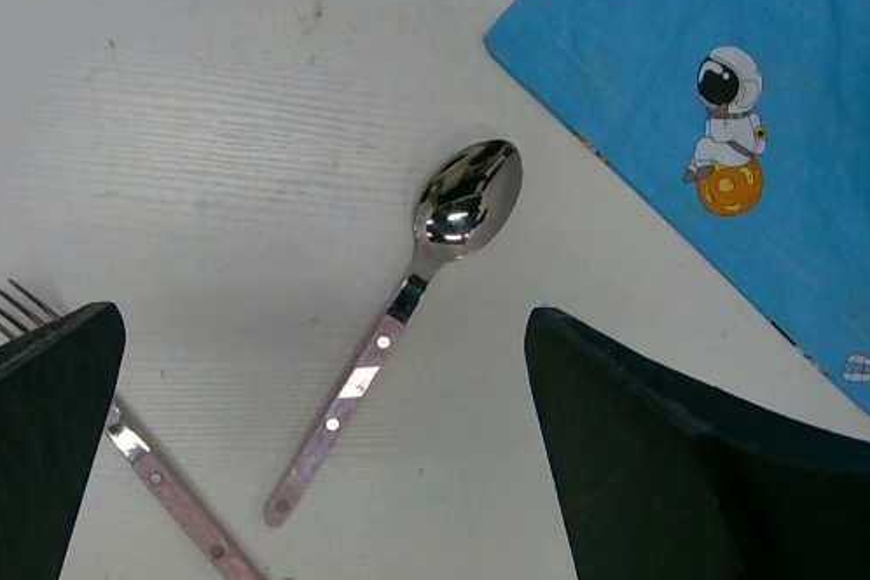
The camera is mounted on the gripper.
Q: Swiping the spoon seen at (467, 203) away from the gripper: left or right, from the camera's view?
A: right
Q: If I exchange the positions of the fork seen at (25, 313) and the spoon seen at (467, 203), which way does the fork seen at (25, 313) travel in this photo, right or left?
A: right
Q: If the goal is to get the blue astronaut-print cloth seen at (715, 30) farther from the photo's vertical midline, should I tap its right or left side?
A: left
